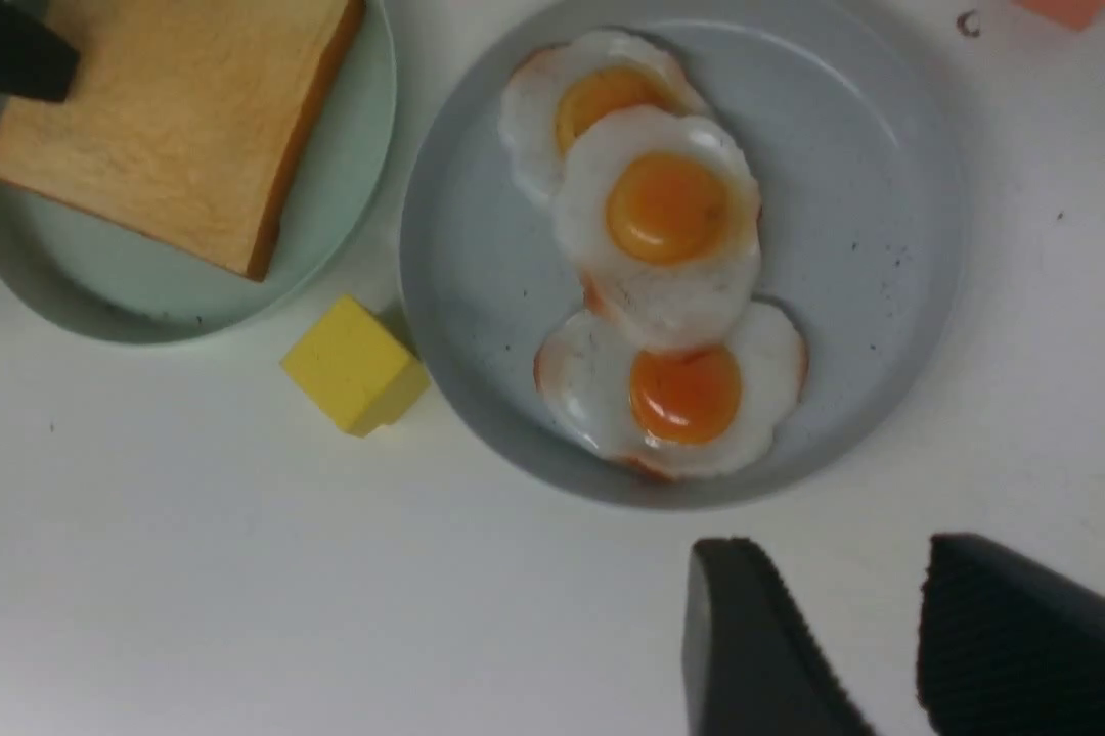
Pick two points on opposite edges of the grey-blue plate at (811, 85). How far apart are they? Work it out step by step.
Real size ~ 18.9 cm
Edge pixels: (400, 254), (963, 254)
Size in the image = 963 - 400 = 563 px
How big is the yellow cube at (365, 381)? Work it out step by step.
Real size ~ 4.5 cm
Edge pixels: (312, 328), (400, 416)
Size in the image = sqrt((400 - 312)**2 + (416 - 328)**2) = 124 px
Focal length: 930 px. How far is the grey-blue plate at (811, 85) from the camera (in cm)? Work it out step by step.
Depth = focal length * real size / size in the image = 930 * 18.9 / 563 = 31.2 cm
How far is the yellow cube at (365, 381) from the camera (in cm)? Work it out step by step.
Depth = focal length * real size / size in the image = 930 * 4.5 / 124 = 33.8 cm
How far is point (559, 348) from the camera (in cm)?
33.0
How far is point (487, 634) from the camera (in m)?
0.327
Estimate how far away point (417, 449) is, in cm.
34.3
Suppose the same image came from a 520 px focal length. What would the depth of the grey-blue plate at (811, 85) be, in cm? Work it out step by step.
Depth = focal length * real size / size in the image = 520 * 18.9 / 563 = 17.5 cm
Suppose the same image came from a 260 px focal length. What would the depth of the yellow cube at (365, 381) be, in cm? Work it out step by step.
Depth = focal length * real size / size in the image = 260 * 4.5 / 124 = 9.4 cm
